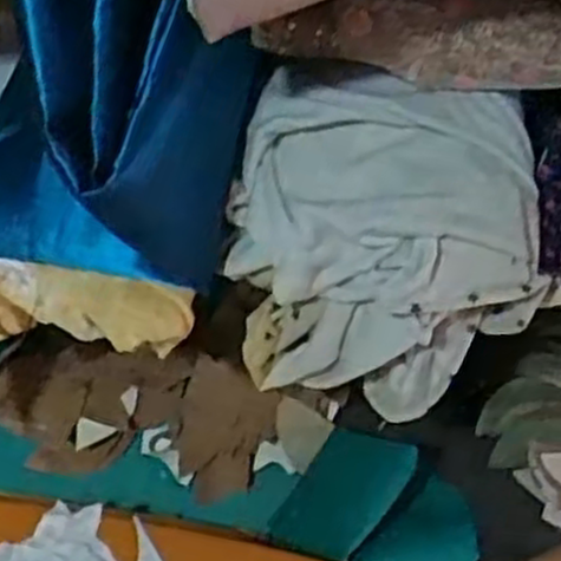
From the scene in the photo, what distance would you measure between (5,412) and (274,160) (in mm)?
406

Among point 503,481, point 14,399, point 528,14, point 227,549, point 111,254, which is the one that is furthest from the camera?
point 14,399

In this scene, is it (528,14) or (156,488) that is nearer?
(528,14)

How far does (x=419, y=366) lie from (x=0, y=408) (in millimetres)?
422

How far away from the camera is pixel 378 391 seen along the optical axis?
60.6 cm

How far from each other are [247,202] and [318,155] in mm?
54

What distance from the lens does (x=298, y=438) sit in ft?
2.595

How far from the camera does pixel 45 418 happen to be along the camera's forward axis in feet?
2.668

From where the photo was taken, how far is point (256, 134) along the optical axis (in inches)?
22.45

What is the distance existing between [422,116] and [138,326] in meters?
0.216

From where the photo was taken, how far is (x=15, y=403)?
82.7 centimetres

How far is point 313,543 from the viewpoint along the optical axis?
0.765 m

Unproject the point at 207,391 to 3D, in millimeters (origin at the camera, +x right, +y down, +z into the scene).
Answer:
(-64, 98, 814)

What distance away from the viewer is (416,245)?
513 millimetres

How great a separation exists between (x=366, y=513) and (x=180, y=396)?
0.646ft

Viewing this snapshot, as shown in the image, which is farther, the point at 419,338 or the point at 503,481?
the point at 503,481

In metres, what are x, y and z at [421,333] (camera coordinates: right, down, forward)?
(0.083, 0.031, 0.542)

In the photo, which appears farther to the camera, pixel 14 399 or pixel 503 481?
pixel 14 399

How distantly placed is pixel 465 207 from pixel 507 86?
0.084 m

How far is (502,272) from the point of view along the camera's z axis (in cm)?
52.5

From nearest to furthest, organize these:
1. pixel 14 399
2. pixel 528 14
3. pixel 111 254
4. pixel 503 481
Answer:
pixel 528 14 → pixel 111 254 → pixel 503 481 → pixel 14 399

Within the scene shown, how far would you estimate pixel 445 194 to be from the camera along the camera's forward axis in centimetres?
51.5

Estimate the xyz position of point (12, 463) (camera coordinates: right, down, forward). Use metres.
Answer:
(-0.240, 0.164, 0.831)
